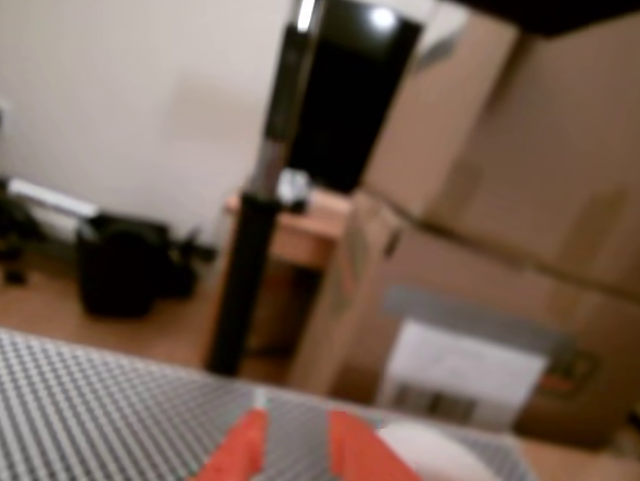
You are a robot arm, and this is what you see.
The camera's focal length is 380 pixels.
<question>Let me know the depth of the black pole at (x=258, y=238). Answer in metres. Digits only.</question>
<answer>0.311</answer>
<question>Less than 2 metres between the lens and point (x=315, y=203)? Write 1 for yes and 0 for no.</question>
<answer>1</answer>
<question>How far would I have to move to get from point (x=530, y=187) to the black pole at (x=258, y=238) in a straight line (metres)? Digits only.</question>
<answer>0.337</answer>
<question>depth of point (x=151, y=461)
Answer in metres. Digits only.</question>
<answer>0.252</answer>
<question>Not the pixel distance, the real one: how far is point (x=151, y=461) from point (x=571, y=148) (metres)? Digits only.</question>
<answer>0.514</answer>
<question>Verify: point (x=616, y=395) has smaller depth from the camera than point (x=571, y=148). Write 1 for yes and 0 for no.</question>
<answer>0</answer>
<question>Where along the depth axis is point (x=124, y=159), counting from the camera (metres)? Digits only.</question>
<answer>1.239</answer>
